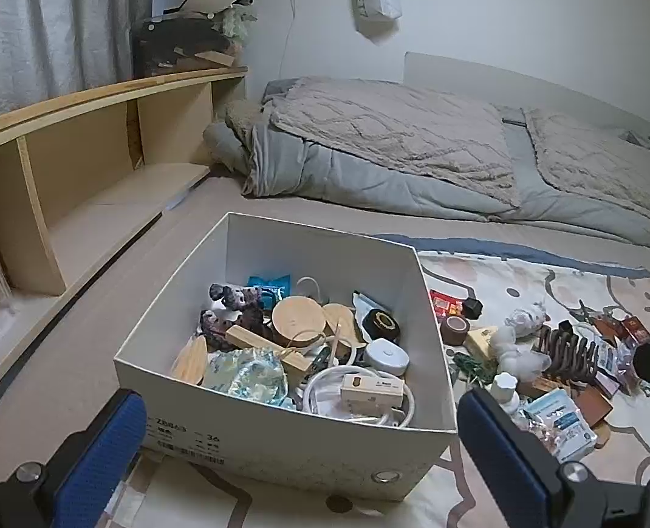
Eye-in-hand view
Which of point (x=241, y=435) and point (x=162, y=162) is at the greater distance from the camera? Tell me briefly.
Answer:
Probably point (x=162, y=162).
Point (x=266, y=54) and point (x=241, y=435): distance? Tell me briefly.
Answer:
Looks like 127.5 cm.
which is nearer, point (x=266, y=54) or point (x=283, y=243)
Tell me briefly.
Answer:
The closer one is point (x=283, y=243).
Camera-to-point (x=373, y=62) range? Tell me briefly.
Answer:
It's 115.5 cm away.
I'd like to know the distance between point (x=480, y=431) and point (x=283, y=243). Tell me briefly.
Answer:
Somewhere around 43.6 cm.
Please tell me the depth of point (x=480, y=431) as seen from the camera. Tell me briefly.
Answer:
Approximately 9.1 cm.
What distance separates point (x=493, y=116) from the camera? Tell me briefly.
Answer:
103.8 cm, roughly.
